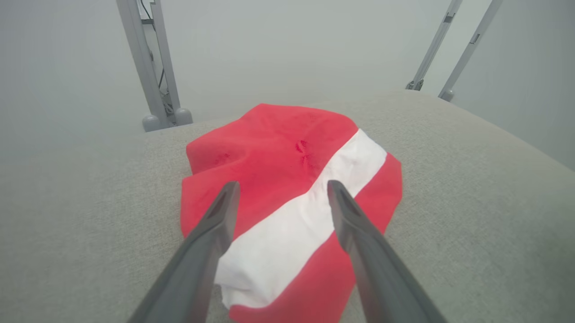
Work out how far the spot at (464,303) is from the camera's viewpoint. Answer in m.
0.156 m.

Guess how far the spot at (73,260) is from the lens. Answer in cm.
14.8 cm.

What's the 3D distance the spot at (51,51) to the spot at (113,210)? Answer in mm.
378 mm.

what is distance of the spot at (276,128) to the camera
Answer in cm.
20.9 cm.

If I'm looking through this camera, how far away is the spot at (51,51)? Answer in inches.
13.9 in.

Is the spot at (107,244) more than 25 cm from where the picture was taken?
No.

